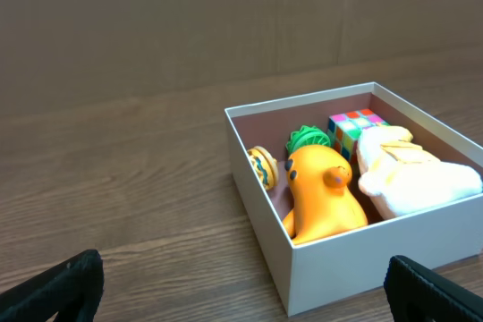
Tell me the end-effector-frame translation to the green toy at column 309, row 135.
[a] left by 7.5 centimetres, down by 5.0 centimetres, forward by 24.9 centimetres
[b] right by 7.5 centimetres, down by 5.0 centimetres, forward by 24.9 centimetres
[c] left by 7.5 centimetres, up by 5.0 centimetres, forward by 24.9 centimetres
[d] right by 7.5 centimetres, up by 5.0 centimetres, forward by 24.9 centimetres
b
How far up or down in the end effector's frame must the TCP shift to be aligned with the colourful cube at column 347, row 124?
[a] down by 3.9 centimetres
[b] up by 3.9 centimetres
a
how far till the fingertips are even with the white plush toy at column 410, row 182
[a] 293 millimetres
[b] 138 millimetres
b
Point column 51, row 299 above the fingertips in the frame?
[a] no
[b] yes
a
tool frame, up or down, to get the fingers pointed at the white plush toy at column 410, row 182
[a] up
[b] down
b
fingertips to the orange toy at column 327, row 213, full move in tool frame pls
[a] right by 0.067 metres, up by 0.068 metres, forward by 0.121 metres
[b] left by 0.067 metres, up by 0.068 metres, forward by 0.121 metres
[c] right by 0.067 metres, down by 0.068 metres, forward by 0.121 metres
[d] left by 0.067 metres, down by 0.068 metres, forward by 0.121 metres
c
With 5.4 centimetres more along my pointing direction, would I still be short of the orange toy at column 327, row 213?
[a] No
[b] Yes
b
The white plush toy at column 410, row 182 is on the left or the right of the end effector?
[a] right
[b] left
a
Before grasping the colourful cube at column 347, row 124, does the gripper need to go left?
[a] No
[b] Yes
a
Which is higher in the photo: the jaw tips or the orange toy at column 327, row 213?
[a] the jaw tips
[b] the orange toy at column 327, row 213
b
